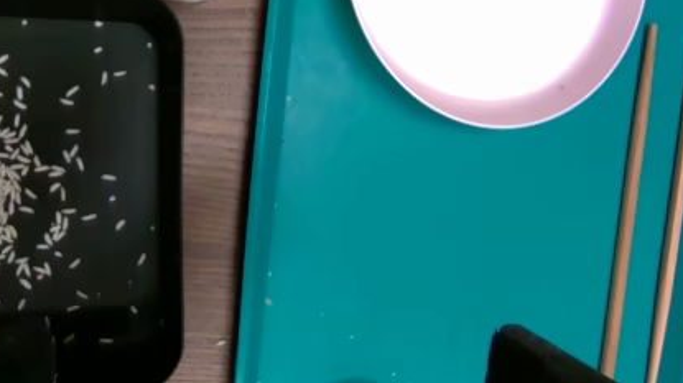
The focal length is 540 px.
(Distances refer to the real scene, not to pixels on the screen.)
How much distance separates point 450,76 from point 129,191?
18.8cm

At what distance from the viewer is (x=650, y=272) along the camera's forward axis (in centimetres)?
38.6

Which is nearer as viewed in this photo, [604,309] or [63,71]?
[63,71]

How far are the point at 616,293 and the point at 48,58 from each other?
0.37m

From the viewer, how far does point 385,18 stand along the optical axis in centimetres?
29.3

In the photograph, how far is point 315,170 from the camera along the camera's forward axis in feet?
0.97

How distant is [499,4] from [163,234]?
0.754 ft

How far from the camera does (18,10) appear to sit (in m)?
0.23

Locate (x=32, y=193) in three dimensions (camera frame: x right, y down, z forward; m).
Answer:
(-0.151, 0.001, 0.244)

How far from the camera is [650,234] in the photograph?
382mm

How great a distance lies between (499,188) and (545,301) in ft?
0.27

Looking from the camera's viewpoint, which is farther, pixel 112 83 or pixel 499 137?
pixel 499 137

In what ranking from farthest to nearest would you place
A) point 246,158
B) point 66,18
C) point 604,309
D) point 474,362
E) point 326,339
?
point 604,309
point 474,362
point 326,339
point 246,158
point 66,18

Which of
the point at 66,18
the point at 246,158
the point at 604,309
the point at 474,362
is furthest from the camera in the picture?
the point at 604,309

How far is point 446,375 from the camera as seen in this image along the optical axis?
342 mm

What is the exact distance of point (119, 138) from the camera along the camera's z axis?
256mm

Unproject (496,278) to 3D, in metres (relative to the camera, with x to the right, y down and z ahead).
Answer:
(0.093, 0.053, 0.345)

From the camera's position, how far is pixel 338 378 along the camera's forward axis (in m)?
0.32

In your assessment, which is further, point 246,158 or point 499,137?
point 499,137

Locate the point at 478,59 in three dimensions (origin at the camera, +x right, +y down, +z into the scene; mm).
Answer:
(78, -77, 317)

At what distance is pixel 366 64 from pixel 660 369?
0.29 meters

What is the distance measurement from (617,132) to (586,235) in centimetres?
6.9

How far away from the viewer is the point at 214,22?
26.7 centimetres
